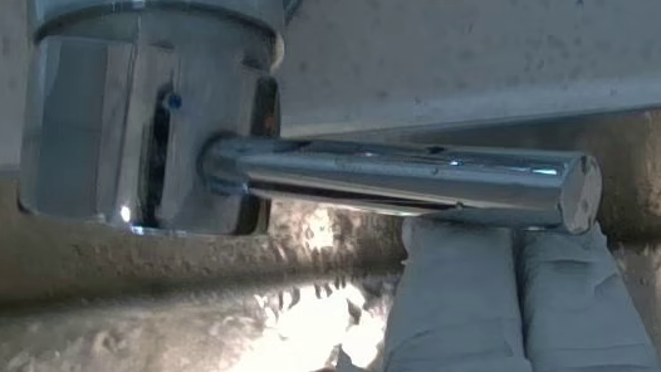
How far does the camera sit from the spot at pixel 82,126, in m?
Roughly 0.158 m.
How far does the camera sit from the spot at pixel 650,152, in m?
Roughly 0.263 m.
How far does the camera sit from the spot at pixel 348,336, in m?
Roughly 0.423 m.
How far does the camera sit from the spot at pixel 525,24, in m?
Roughly 0.221 m.
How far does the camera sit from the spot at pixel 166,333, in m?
Roughly 0.430 m.
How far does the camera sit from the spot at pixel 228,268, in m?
Roughly 0.411 m.
